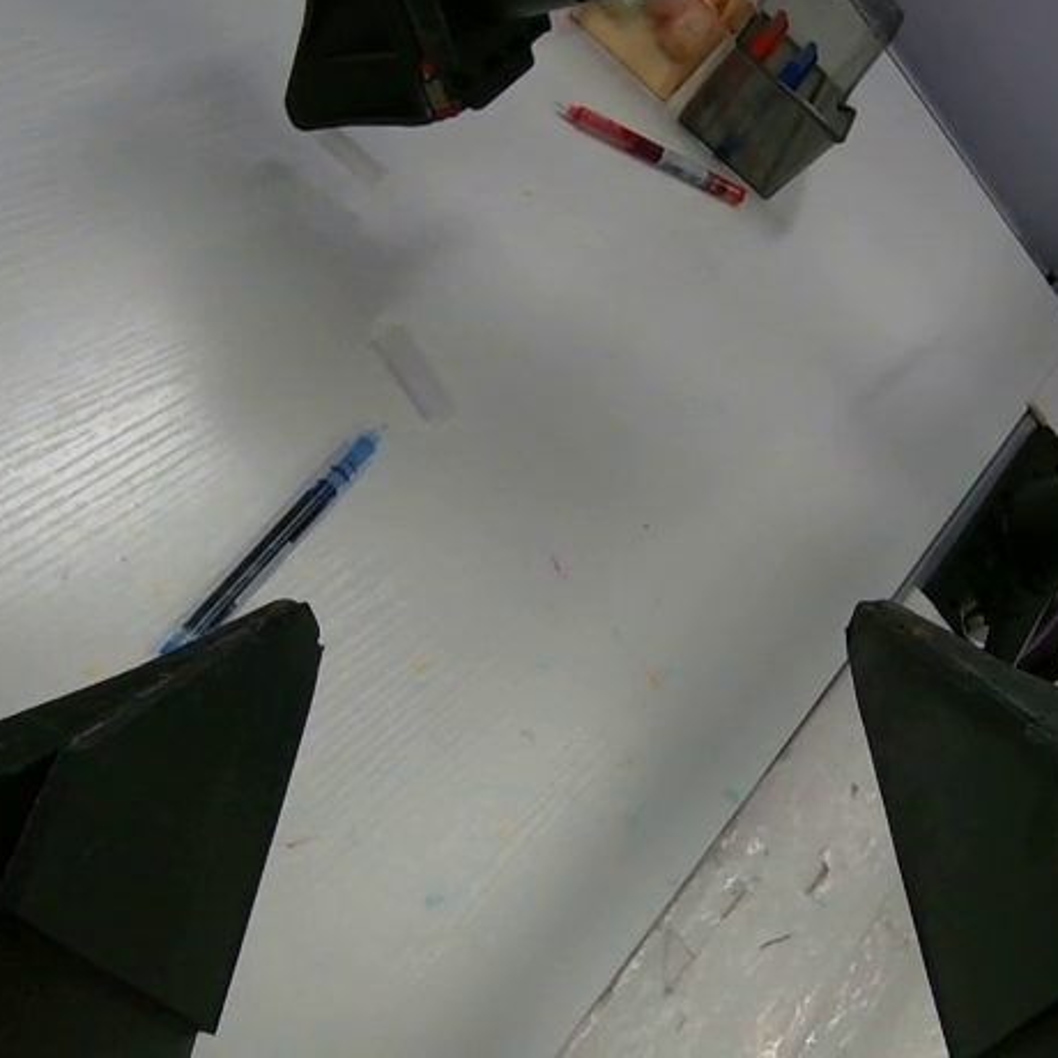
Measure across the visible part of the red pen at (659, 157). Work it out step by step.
Actual span ≈ 11.7 cm
Edges: (562, 108), (743, 199)
Span in the image = √((743 − 562)² + (199 − 108)²) = 203 px
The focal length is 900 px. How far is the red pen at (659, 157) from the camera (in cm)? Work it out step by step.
Distance = focal length × actual span / span in the image = 900 × 11.7 / 203 = 51.9 cm
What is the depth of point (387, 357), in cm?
37.6
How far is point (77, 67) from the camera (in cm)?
34.3
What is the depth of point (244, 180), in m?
0.366
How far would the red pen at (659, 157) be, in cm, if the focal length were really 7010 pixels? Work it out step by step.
Distance = focal length × actual span / span in the image = 7010 × 11.7 / 203 = 404.0 cm
